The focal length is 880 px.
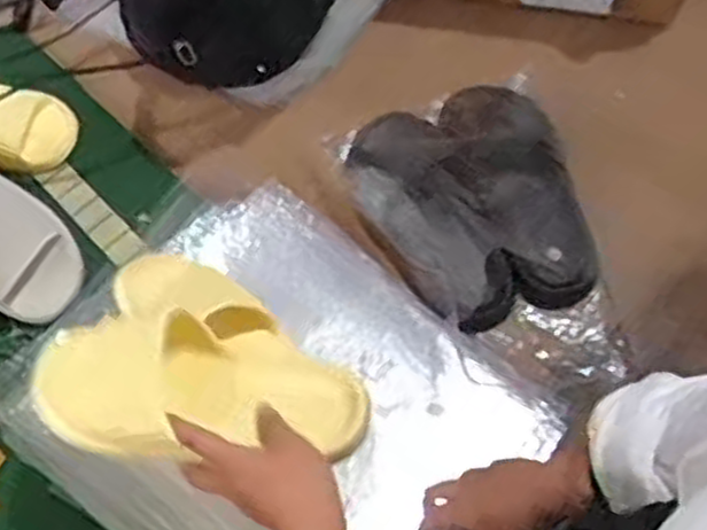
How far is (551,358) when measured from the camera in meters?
0.838

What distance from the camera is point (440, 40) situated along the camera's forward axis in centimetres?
104.6

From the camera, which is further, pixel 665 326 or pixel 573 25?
pixel 573 25

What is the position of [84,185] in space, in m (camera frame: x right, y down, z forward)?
(-0.295, -0.087, 0.964)

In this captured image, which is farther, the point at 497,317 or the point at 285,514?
the point at 497,317

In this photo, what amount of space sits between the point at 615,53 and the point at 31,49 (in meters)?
0.695

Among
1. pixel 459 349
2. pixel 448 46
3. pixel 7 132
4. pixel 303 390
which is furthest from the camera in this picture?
pixel 448 46

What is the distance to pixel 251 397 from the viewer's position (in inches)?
25.27

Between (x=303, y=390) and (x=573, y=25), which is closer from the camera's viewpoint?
(x=303, y=390)

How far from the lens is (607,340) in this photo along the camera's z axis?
84.2 centimetres

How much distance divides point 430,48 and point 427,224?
346 mm

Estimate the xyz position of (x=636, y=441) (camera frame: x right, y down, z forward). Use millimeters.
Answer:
(173, 108, 544)

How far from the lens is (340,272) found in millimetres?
871

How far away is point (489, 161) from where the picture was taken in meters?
0.876

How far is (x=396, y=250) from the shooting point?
0.860 m

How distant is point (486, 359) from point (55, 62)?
62.6cm

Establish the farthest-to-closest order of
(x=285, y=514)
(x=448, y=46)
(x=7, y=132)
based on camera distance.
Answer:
(x=448, y=46), (x=7, y=132), (x=285, y=514)

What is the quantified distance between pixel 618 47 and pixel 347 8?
315 millimetres

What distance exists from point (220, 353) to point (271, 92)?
40.9 centimetres

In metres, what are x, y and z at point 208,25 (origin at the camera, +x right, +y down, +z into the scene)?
(-0.169, -0.279, 1.026)

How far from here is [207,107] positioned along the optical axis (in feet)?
3.297

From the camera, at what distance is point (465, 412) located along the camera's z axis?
815 millimetres

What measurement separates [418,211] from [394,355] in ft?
0.463
